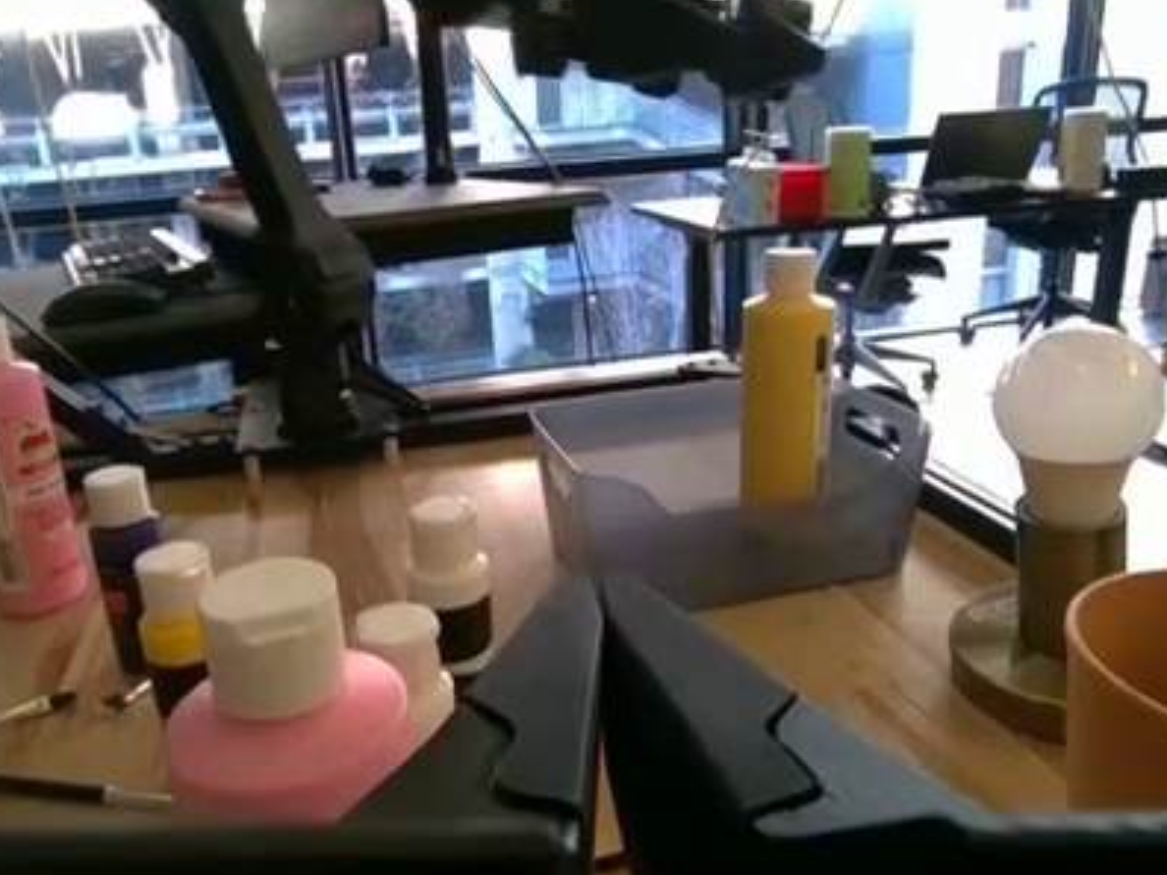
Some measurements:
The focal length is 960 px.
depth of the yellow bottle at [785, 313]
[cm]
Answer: about 48.6 cm
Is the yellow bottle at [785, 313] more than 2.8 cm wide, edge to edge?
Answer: yes
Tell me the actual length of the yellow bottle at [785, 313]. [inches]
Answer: about 5.1 in
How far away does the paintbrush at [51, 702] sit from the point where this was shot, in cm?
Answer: about 44.7 cm
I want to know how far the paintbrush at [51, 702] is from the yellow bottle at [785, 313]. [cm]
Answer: about 40.3 cm
